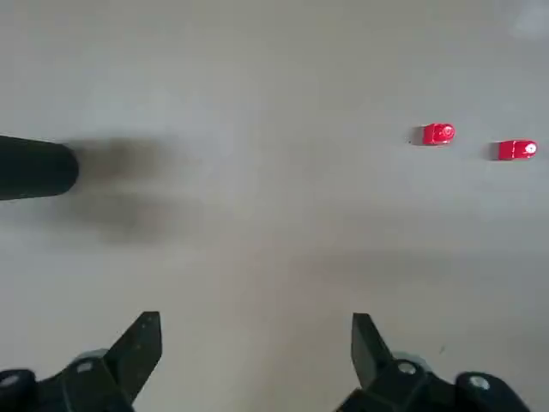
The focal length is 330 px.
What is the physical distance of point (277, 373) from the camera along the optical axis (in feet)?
2.115

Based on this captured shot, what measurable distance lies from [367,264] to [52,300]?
1.979 feet

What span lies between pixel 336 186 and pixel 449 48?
0.310 metres

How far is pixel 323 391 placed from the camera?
0.648 meters

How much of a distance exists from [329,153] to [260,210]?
163mm

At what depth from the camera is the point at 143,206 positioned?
0.612 metres

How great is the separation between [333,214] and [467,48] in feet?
1.225

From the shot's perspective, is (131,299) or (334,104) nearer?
(334,104)

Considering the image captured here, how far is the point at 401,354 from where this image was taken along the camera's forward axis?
0.640 meters

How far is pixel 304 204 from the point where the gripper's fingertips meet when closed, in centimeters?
46.1

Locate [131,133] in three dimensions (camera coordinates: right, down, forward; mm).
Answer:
(-261, -140, 598)

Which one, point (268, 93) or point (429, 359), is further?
point (429, 359)

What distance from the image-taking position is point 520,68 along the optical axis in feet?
1.906

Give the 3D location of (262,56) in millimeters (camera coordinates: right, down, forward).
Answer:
(-24, -272, 583)

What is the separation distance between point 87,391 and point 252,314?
1.861 ft

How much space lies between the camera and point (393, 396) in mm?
83

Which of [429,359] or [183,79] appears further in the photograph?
[429,359]

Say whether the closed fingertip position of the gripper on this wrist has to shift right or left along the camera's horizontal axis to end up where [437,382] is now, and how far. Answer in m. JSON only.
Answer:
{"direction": "right", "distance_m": 0.056}

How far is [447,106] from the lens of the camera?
58.9cm

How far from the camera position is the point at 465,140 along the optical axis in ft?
1.951

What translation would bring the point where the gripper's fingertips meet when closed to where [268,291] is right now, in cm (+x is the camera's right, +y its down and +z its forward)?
(-0.5, 10.1, 47.1)

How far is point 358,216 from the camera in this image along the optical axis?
2.005 feet

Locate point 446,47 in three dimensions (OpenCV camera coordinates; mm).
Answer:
(299, -286, 578)

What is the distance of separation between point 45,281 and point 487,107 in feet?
2.881

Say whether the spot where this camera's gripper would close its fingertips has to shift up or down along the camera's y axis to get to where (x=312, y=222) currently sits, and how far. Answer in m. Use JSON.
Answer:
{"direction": "up", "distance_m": 0.029}
